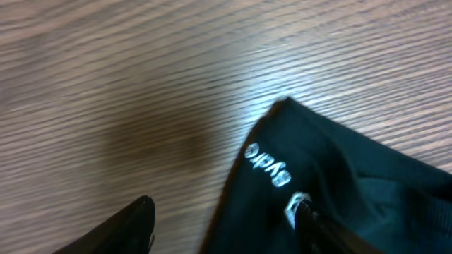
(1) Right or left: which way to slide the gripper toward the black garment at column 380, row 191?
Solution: right
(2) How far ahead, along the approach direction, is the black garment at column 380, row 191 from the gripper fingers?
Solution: approximately 1.2 inches
